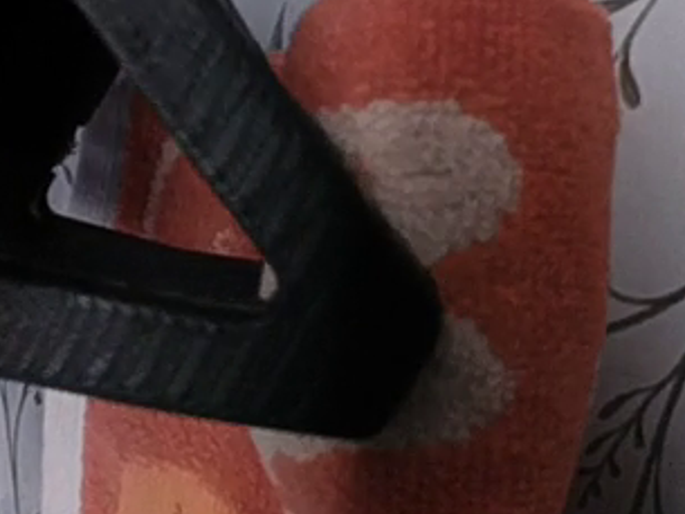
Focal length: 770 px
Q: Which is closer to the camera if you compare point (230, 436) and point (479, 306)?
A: Point (479, 306)
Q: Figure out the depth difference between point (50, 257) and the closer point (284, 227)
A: Approx. 25 millimeters
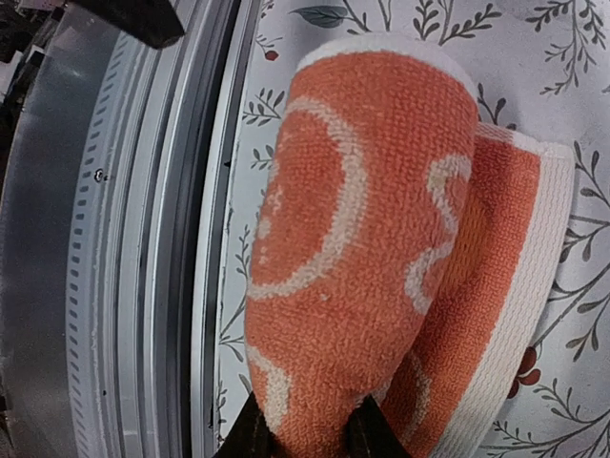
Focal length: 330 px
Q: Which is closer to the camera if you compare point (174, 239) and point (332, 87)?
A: Point (332, 87)
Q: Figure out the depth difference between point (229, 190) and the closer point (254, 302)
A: Approx. 67 millimeters
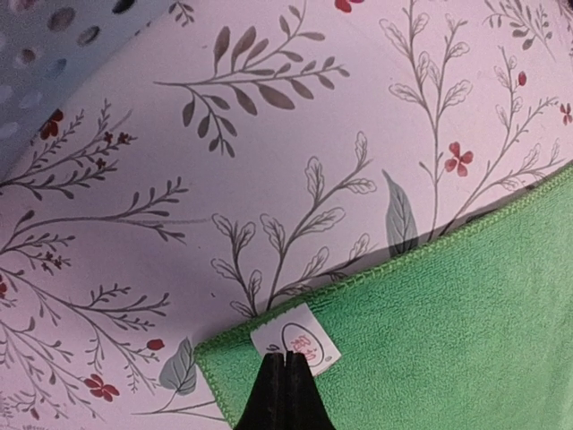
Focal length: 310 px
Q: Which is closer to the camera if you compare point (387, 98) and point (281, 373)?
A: Point (281, 373)
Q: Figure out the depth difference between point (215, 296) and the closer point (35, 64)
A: Approx. 48 millimeters
